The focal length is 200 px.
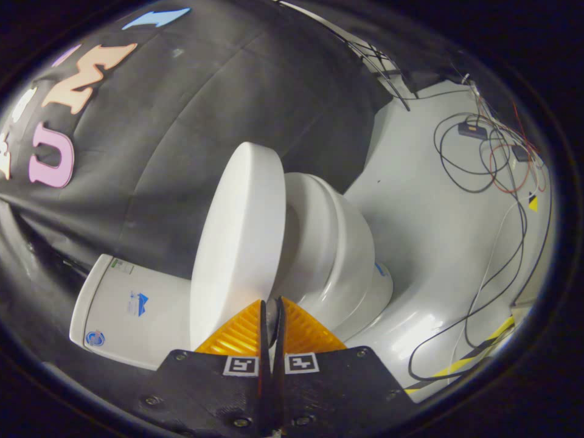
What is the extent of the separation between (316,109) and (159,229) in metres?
0.79

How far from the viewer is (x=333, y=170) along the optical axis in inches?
30.23

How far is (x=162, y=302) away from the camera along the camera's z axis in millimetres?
384

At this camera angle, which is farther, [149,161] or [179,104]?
[149,161]

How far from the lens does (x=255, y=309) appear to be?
11.8 cm

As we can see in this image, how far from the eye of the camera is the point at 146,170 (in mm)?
529

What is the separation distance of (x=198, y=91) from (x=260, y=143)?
0.29 meters

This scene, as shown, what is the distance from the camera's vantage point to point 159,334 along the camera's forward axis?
29.4 centimetres

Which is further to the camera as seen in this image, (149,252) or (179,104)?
(149,252)

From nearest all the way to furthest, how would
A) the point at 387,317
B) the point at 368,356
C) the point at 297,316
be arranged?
the point at 368,356 < the point at 297,316 < the point at 387,317

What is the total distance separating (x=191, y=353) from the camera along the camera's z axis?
6.0 cm

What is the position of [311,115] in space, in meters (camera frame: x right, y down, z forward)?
(0.078, -0.412, 0.605)

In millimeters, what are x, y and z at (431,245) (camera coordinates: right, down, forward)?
(409, 81, 472)

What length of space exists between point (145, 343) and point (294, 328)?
1.332ft

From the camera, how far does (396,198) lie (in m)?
0.64

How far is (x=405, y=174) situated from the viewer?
0.64 metres

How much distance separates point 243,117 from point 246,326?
638 millimetres
